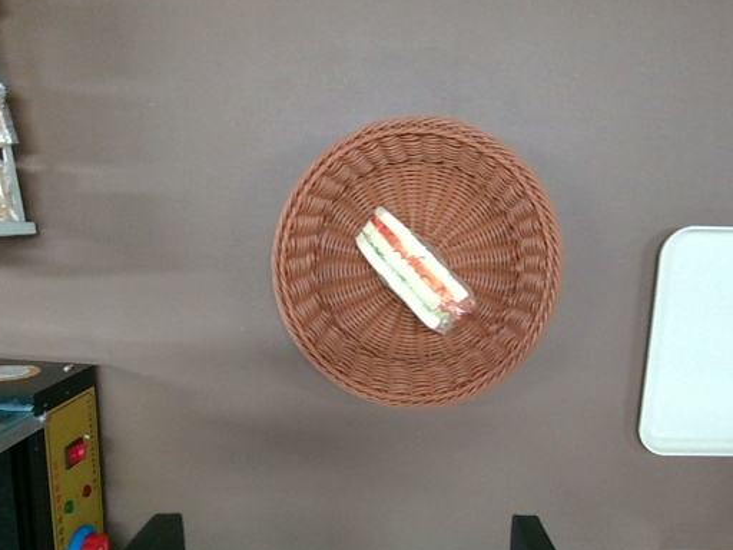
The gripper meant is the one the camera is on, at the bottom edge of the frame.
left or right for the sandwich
Right

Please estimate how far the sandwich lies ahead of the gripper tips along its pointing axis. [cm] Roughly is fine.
37cm

